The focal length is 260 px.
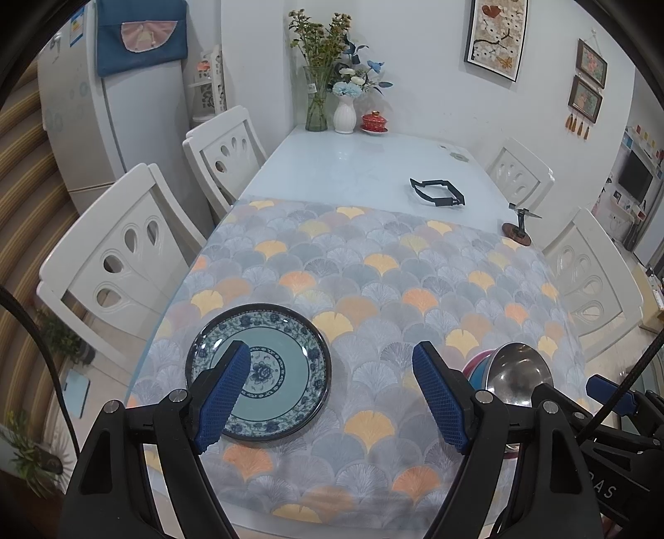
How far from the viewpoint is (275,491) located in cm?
19.9

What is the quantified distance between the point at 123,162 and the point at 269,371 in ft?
3.17

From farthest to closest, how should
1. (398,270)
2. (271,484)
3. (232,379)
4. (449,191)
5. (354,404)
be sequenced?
(449,191)
(398,270)
(354,404)
(271,484)
(232,379)

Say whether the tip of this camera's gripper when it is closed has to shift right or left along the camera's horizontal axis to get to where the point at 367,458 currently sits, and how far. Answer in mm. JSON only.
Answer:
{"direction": "right", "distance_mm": 43}

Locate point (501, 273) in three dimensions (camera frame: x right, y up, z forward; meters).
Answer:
(0.344, 0.008, 0.424)

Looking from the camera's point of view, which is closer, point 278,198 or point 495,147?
point 278,198

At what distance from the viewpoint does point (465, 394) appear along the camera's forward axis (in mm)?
73

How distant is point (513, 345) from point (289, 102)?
3.405 ft

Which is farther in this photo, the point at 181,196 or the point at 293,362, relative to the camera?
the point at 181,196

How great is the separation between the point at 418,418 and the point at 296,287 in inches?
9.95

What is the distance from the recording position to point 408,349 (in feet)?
1.06

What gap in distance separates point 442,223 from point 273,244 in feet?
1.17

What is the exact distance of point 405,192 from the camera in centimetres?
61.0

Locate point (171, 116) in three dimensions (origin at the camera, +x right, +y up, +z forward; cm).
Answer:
(-71.6, 72.7, 82.0)

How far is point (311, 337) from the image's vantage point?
0.31 m

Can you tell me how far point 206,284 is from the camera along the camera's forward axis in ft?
1.24

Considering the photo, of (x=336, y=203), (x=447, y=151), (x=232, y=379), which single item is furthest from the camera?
(x=447, y=151)

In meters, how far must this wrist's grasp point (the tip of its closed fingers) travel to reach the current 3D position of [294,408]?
0.17

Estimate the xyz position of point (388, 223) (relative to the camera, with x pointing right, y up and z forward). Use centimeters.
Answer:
(12.0, 10.9, 49.9)

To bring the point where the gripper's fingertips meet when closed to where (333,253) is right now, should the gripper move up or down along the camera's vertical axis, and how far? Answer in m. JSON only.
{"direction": "up", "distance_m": 0.076}

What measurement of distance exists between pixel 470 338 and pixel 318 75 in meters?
1.00

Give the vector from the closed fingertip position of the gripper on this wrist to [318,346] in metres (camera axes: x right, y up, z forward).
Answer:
(-0.013, -0.049, 0.167)

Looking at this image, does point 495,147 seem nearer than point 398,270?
No

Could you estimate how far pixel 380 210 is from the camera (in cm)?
52.5

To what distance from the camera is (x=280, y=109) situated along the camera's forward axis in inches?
31.42

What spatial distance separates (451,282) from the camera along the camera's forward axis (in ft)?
1.33

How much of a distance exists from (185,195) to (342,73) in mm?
951
